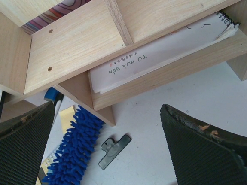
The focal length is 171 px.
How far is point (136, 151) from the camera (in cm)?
40.1
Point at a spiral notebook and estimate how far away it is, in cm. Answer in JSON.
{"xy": [156, 64], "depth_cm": 32.8}
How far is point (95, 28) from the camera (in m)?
0.27
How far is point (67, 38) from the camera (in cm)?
28.9
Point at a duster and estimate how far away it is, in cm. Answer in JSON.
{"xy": [73, 154], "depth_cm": 40.2}
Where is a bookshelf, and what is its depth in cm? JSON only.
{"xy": [80, 46], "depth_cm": 26.6}
